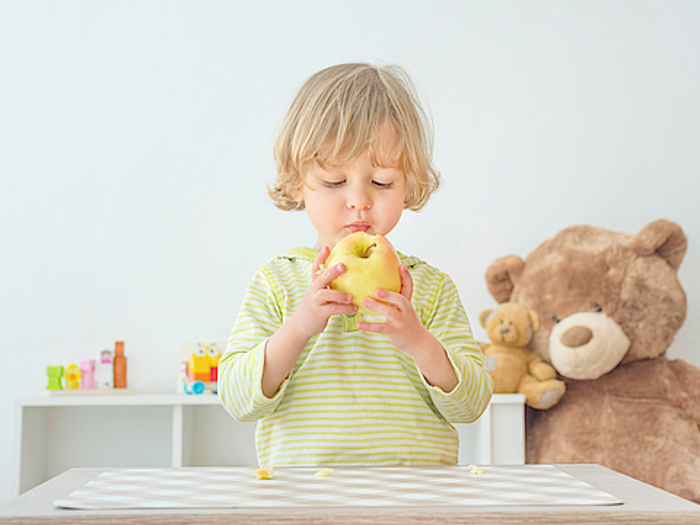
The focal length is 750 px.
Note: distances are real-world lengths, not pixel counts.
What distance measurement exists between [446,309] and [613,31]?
1488mm

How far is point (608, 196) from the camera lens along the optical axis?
2.01m

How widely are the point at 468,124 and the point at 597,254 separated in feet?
1.76

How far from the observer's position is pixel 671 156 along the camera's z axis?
2.03m

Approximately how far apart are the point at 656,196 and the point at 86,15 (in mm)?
1617

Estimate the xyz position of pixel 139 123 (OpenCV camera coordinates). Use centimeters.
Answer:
(-57, -37, 203)

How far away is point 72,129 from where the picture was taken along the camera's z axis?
2.03 metres

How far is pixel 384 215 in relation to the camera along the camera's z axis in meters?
0.88

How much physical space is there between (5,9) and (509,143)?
55.7 inches

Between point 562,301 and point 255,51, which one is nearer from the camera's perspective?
point 562,301

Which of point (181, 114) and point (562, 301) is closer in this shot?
point (562, 301)

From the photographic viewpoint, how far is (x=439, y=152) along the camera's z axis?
2037 mm

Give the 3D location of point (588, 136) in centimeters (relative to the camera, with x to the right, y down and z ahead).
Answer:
(65, -34, 204)

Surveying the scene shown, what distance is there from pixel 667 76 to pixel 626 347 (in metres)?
0.84

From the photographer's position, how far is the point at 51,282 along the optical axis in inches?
77.8

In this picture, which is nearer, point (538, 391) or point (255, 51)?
point (538, 391)

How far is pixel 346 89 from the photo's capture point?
915mm

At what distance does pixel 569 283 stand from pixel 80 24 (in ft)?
4.77

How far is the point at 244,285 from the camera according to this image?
199cm

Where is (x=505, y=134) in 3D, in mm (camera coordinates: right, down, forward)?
(422, -346, 2037)

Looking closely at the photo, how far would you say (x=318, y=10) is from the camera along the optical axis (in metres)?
2.08
